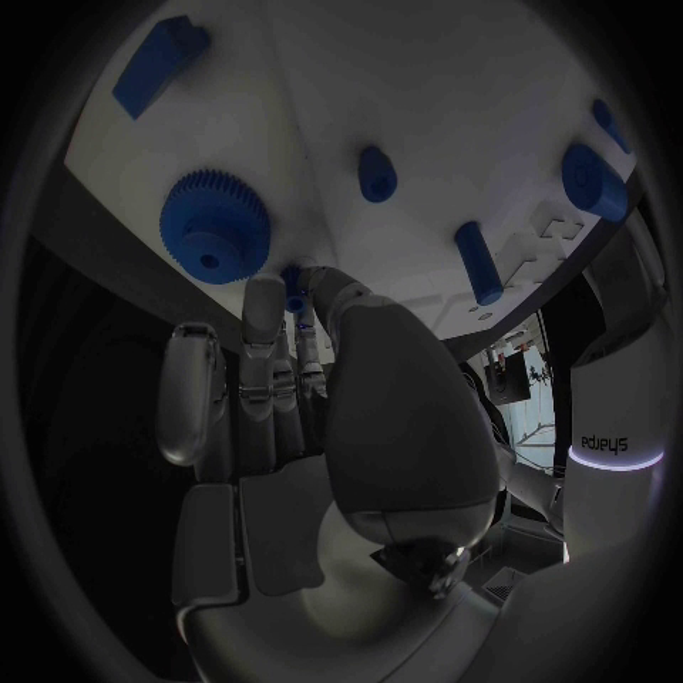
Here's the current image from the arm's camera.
- Please estimate how far the blue gear located at [215, 226] lies from pixel [443, 202]. Round it.
- Pixel [443, 202] lies at a distance from the blue gear located at [215, 226] of about 4in.
